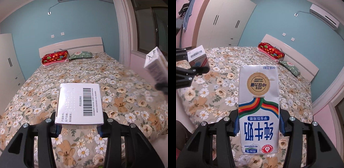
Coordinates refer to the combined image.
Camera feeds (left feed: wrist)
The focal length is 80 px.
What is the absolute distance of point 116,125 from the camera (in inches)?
2.64

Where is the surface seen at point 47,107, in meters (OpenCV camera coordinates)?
(-0.304, 0.202, 0.598)

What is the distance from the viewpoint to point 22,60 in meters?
1.898

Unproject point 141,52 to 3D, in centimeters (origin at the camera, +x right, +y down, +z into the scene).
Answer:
(141.1, -77.7, 144.8)

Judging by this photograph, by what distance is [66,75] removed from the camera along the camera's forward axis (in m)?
1.135

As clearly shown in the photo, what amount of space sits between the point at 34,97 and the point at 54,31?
6.102 feet

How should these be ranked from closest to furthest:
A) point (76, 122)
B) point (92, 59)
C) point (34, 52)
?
point (76, 122)
point (92, 59)
point (34, 52)

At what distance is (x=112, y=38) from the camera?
1.897 m

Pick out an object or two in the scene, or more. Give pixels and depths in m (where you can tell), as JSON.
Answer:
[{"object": "carton", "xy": [156, 67]}, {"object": "red pillow", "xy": [54, 58], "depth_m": 1.597}, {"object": "floral sheet", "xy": [92, 80], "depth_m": 0.899}, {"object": "green pillow", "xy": [80, 55], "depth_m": 1.754}, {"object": "window", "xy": [156, 32]}, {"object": "small white box", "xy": [79, 105], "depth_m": 0.069}]

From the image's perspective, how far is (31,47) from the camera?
1.781 metres

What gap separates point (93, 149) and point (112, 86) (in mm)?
590

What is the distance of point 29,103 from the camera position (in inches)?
26.40

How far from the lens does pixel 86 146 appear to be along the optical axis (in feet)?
1.049

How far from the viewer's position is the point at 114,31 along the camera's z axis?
1785 mm

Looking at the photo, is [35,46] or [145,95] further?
[35,46]

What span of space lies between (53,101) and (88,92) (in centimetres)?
66.8

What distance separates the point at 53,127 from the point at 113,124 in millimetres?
61

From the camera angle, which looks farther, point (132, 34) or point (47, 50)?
point (47, 50)
